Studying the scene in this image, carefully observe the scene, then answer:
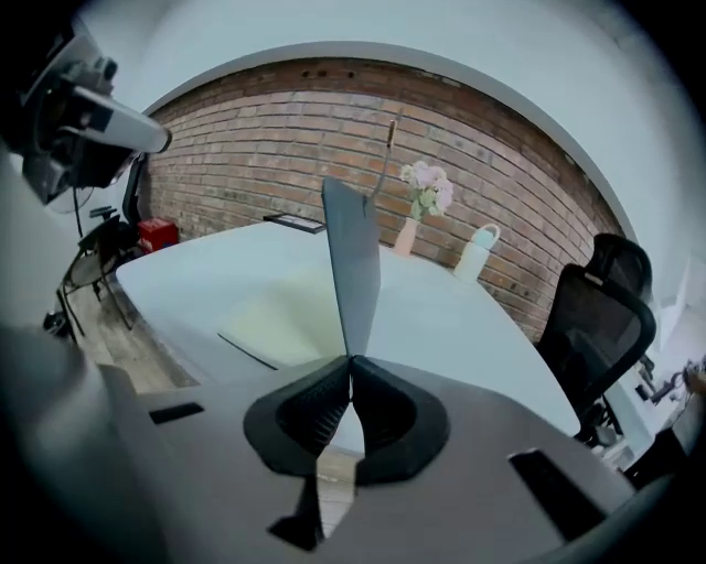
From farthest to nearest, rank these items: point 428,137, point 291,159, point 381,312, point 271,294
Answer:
point 291,159, point 428,137, point 381,312, point 271,294

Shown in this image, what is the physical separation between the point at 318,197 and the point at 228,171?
0.510 m

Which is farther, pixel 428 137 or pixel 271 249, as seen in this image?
pixel 428 137

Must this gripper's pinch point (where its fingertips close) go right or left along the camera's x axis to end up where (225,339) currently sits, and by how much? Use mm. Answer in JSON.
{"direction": "left", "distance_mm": 121}

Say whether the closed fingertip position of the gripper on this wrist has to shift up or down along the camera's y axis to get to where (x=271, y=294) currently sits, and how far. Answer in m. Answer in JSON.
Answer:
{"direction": "up", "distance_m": 0.028}

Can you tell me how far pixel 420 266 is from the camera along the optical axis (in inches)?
20.65

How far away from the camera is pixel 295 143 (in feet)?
1.751

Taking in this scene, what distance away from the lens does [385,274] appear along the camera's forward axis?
1.246 ft

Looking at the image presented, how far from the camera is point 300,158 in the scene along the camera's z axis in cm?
55.4

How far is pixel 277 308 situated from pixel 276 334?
0.041 m

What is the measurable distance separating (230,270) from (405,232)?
488mm

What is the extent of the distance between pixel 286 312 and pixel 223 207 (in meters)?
0.873

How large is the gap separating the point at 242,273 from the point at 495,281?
86.0 centimetres

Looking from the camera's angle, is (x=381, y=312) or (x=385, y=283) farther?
(x=385, y=283)

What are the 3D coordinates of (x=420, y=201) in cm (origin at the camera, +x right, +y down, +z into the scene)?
(18.9, -21.5, 42.9)

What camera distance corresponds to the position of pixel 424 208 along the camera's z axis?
44.7 centimetres

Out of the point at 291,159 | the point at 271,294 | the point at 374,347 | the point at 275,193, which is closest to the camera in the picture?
the point at 374,347

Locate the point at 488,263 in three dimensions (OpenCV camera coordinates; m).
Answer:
(0.546, -0.053, 0.571)

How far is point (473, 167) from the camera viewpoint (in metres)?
0.454

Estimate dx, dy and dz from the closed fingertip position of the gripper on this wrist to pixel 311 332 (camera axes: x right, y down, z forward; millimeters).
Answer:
(-41, 10, 74)

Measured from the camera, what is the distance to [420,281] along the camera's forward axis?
1.315 ft

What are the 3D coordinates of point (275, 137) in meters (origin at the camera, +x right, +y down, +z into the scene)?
(-0.322, -0.576, 0.530)

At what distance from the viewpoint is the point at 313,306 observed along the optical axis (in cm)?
22.0

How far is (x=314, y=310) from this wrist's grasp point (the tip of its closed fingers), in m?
0.118

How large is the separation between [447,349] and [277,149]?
0.840 metres

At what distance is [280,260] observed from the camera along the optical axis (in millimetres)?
311

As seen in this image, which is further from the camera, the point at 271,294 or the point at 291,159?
the point at 291,159
